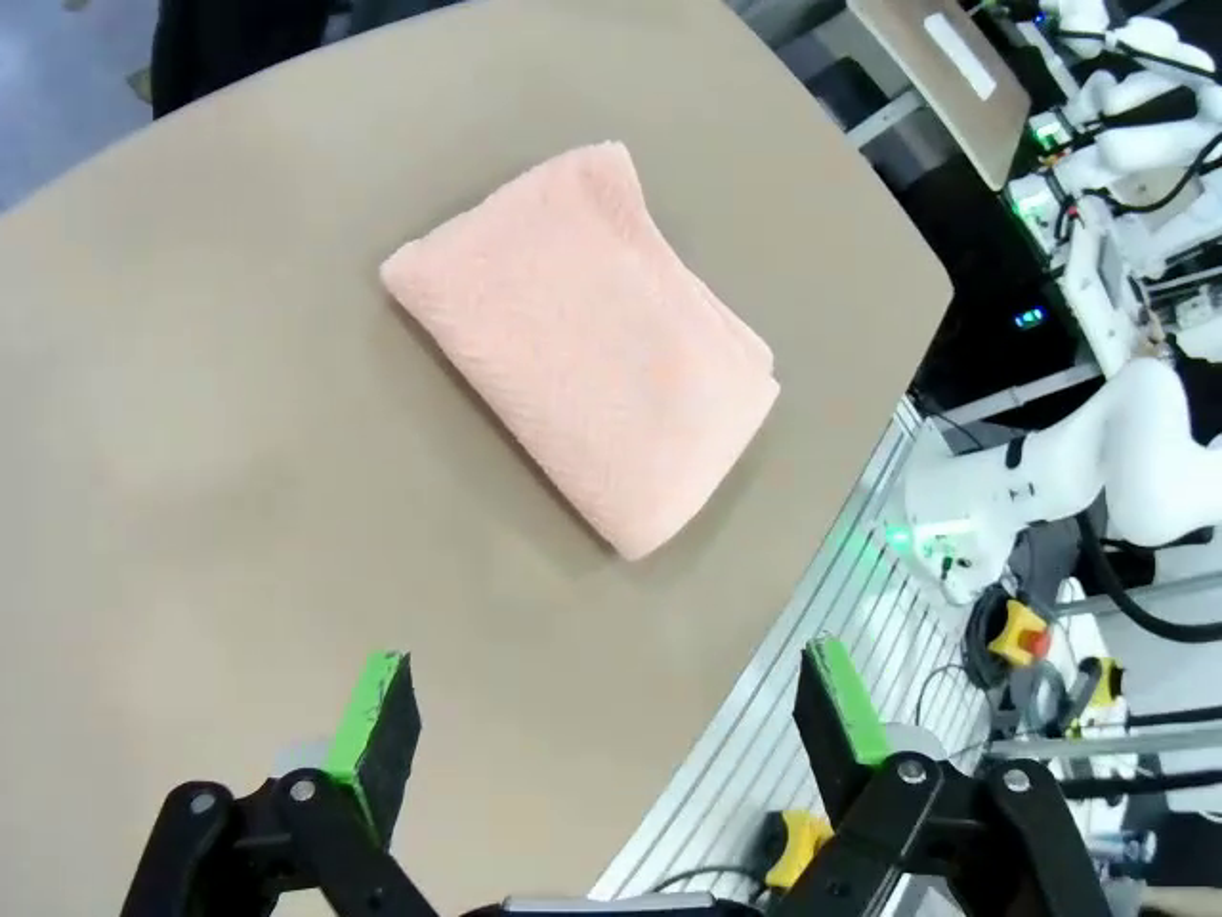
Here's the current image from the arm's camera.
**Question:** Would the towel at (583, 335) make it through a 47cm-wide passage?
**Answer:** yes

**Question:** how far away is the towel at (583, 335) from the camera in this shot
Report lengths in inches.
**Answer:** 17.6in

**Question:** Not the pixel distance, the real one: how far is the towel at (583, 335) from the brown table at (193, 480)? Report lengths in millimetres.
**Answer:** 259mm

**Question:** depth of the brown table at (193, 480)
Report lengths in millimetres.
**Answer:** 346mm

